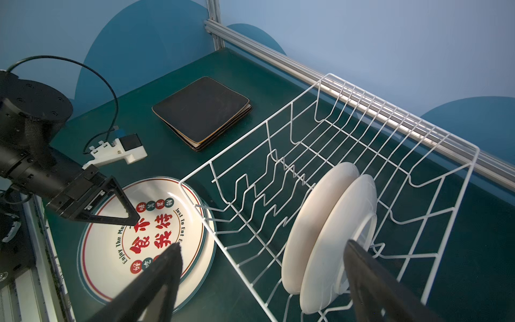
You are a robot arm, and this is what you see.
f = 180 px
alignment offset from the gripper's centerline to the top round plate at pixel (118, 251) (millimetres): 259 left, then 226 down
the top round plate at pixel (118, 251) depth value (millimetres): 335
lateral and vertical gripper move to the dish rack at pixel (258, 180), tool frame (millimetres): 2 right, then 166 down
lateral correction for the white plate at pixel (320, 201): right
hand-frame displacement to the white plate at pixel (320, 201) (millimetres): 75 right, then 63 down, then 101 forward
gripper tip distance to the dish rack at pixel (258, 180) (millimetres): 326
